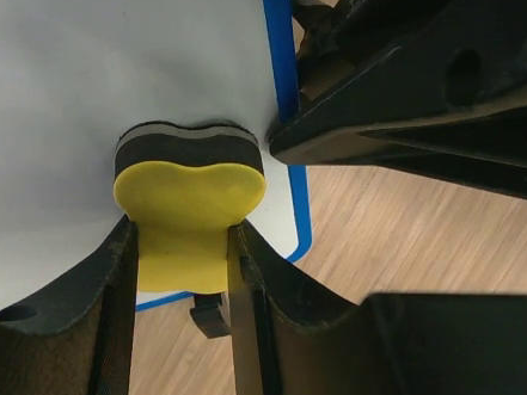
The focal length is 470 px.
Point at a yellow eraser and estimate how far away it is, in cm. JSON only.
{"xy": [189, 195], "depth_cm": 12.1}
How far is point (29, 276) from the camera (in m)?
0.164
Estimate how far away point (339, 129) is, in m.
0.102
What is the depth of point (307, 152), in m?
0.125
